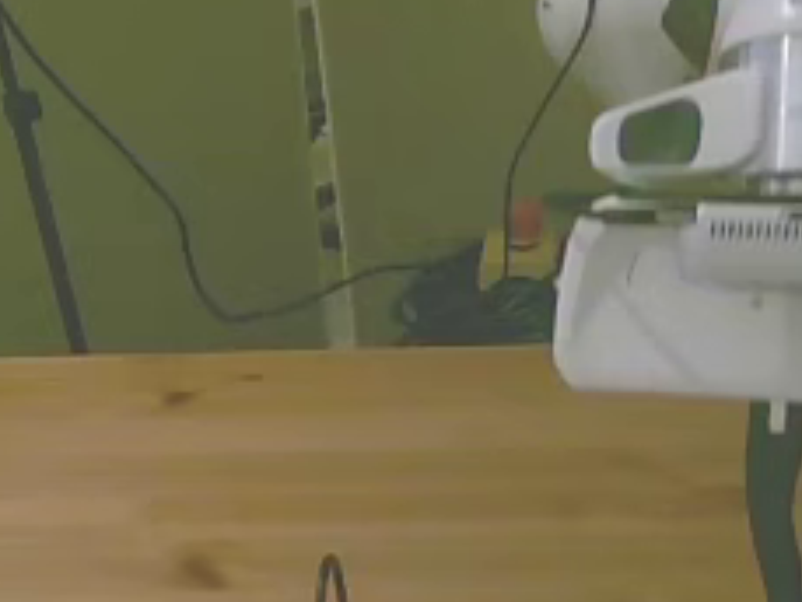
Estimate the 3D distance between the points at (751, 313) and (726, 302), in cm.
1.0
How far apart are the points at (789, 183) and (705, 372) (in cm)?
7.4
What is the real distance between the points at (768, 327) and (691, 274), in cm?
3.5
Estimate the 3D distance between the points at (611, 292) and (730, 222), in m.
0.051
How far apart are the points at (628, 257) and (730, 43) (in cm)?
8.4
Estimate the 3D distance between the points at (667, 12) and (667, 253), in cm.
11.3
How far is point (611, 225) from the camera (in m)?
0.505
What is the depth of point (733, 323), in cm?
49.8
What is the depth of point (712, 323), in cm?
50.0
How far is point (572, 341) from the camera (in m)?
0.517
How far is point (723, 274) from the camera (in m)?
0.500
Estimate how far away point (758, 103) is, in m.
0.467
